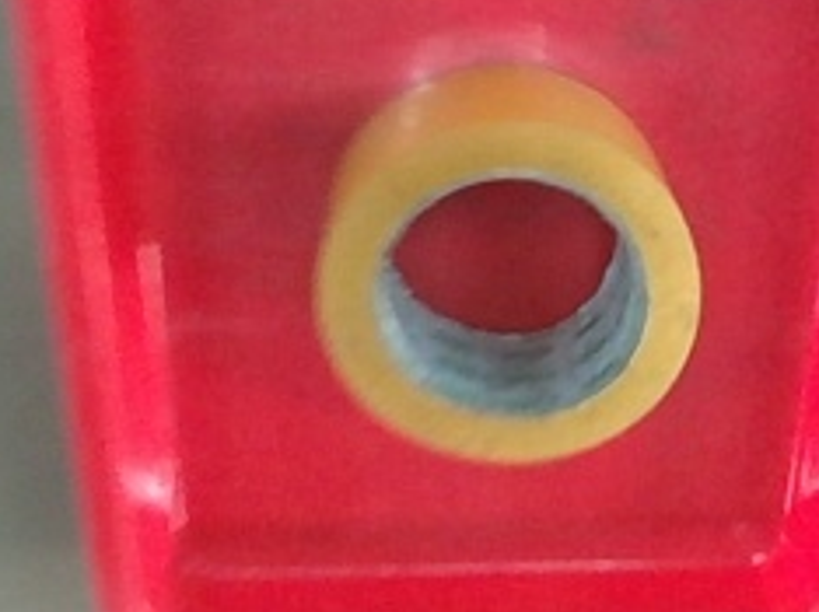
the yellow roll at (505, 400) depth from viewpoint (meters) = 0.417
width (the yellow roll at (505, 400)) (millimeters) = 106
